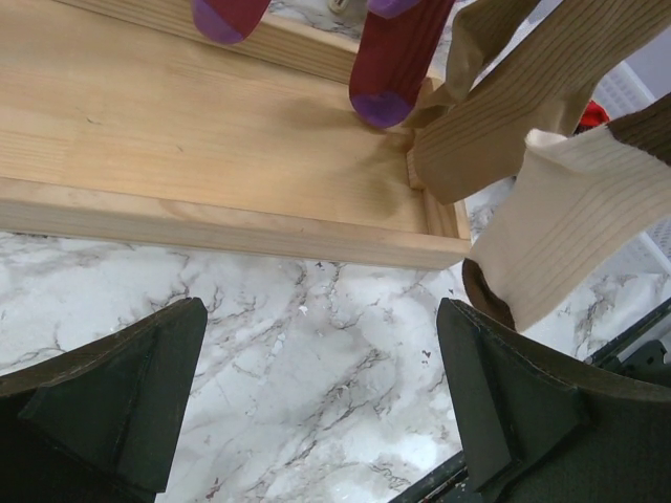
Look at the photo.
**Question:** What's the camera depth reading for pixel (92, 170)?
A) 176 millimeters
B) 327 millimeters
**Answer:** B) 327 millimeters

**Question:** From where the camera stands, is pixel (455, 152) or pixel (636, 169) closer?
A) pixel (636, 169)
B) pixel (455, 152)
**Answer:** A) pixel (636, 169)

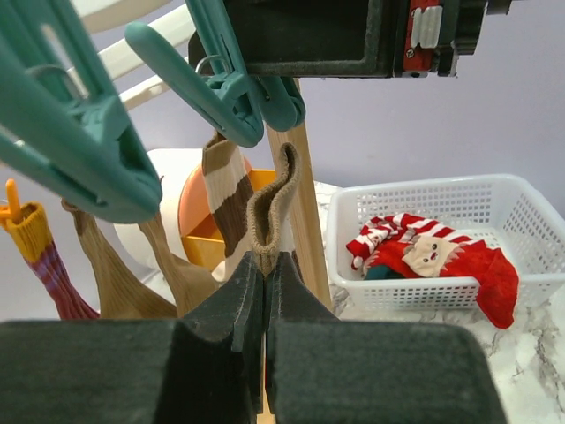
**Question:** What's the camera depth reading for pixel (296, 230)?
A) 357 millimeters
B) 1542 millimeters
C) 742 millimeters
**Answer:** A) 357 millimeters

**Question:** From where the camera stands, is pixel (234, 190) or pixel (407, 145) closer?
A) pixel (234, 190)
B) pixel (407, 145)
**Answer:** A) pixel (234, 190)

